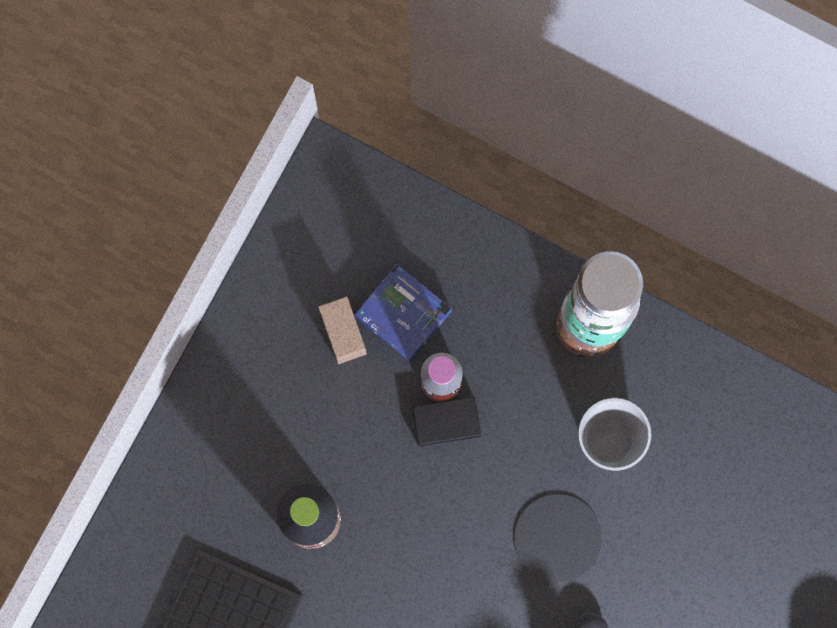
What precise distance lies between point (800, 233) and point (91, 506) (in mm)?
1097

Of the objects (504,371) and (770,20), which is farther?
(504,371)

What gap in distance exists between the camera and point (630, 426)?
2.774 metres

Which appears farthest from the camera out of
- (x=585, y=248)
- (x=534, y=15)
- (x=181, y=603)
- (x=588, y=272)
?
(x=585, y=248)

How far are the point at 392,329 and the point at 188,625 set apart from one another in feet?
1.333

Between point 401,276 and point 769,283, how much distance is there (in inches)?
42.18

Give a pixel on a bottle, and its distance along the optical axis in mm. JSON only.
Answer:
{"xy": [441, 377], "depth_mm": 2680}

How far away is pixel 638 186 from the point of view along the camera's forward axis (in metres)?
3.543

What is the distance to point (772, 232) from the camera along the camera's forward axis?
133.49 inches

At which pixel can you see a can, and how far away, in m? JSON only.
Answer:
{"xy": [606, 290], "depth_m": 2.472}

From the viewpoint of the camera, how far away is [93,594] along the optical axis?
277.1cm

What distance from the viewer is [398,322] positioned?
2786mm

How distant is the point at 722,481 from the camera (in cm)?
278.8

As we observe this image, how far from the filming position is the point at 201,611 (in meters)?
2.755

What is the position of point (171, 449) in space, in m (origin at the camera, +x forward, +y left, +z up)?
(2.793, 0.282, -0.155)

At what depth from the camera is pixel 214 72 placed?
3.813 meters

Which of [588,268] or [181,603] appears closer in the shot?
[588,268]

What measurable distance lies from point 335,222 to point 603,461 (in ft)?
1.358

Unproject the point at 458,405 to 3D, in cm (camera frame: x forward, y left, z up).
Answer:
(277.4, -4.5, -10.3)
